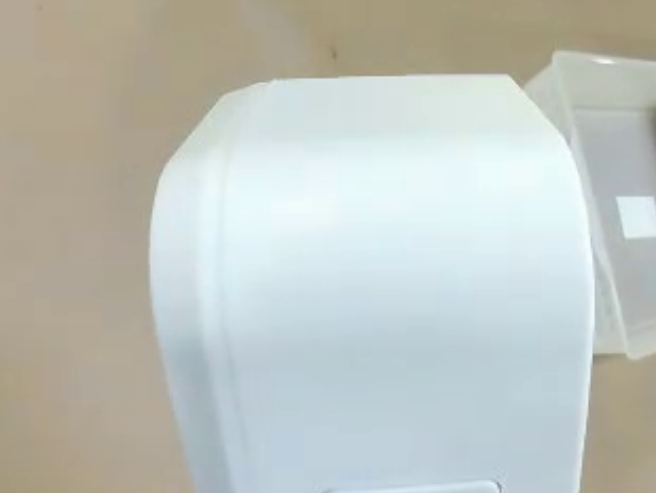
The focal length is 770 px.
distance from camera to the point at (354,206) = 76 mm
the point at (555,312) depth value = 77 mm
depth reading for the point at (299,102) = 93 mm
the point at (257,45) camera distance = 479 mm
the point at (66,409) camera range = 378 mm
